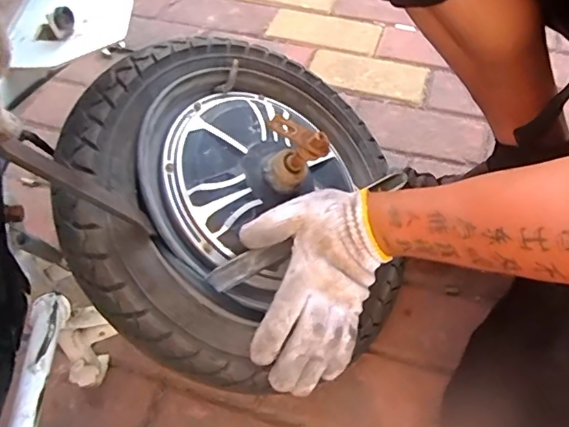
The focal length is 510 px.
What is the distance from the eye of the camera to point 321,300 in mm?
437

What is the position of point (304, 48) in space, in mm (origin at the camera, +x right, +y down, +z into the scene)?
(35, -282, 875)

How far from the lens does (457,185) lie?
40.1cm

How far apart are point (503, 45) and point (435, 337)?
311 mm

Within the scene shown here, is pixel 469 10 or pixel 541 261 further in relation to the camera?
pixel 469 10

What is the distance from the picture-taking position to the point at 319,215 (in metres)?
0.45

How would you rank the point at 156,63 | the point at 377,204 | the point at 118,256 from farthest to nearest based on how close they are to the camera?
1. the point at 156,63
2. the point at 377,204
3. the point at 118,256

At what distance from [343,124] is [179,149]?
0.23 m

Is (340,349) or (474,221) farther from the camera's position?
(340,349)

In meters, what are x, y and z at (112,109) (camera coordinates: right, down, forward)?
(-0.151, -0.091, 0.459)

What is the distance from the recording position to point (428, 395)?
527mm

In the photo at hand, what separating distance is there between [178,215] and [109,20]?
0.18 metres

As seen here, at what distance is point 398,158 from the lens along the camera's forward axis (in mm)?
721

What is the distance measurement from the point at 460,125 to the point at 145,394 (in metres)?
0.56

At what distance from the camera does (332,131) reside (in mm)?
606

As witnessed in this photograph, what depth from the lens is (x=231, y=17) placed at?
927mm

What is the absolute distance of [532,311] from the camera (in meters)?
0.41

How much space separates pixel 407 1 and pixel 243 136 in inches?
7.77

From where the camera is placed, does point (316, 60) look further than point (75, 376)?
Yes

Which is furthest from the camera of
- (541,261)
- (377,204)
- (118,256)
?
(377,204)

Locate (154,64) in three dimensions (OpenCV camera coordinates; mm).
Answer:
(-125, -144, 501)

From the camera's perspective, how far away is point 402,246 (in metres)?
0.42

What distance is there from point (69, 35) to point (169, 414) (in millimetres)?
373
